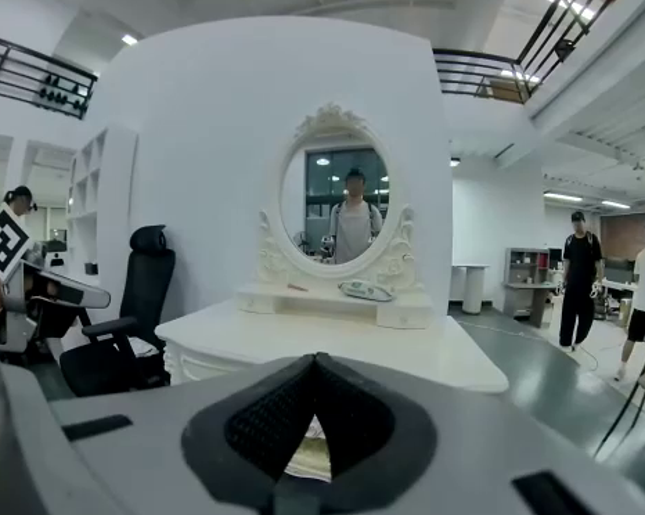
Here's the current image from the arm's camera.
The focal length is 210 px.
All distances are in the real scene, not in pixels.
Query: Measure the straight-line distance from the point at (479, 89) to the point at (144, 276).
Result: About 3.916m
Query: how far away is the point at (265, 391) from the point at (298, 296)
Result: About 0.676m
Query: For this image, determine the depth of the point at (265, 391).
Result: About 0.071m
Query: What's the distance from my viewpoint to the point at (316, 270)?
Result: About 0.810m
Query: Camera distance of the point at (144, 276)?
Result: About 0.978m
